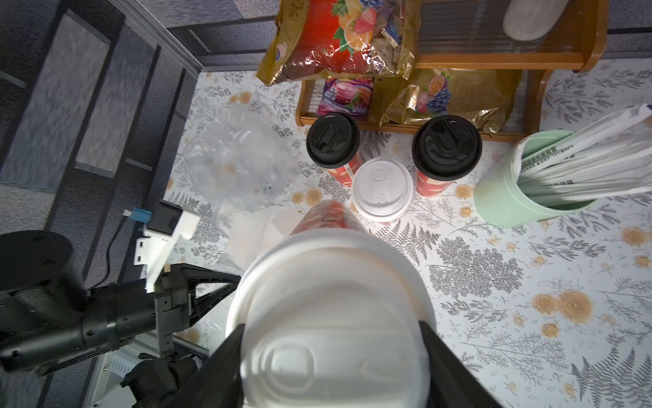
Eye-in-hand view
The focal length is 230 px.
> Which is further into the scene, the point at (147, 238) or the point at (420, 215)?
point at (420, 215)
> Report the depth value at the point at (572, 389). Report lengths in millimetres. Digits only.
361
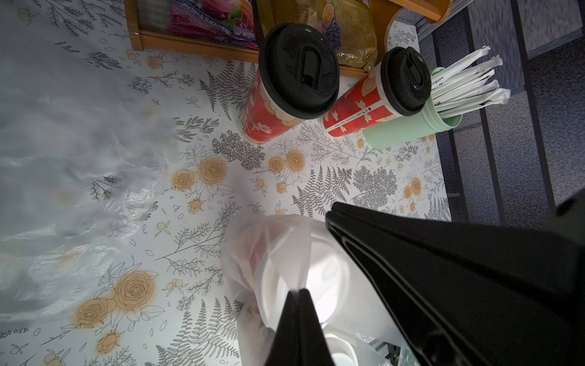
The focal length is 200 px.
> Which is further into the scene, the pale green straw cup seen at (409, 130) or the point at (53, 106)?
pale green straw cup seen at (409, 130)
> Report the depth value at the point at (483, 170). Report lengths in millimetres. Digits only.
585
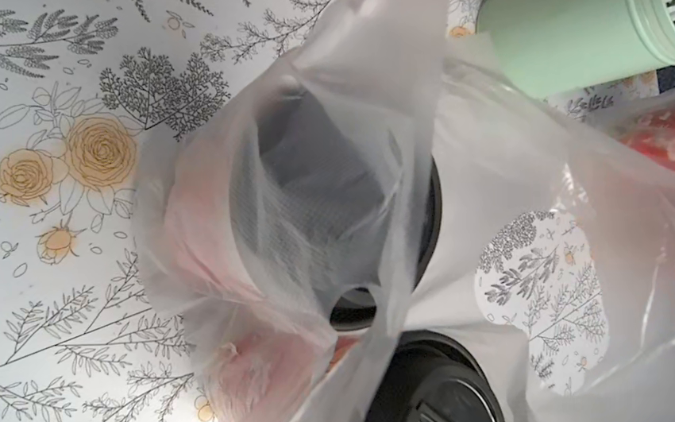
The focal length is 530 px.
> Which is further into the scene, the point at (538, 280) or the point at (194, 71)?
point at (538, 280)
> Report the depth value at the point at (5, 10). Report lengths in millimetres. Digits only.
283
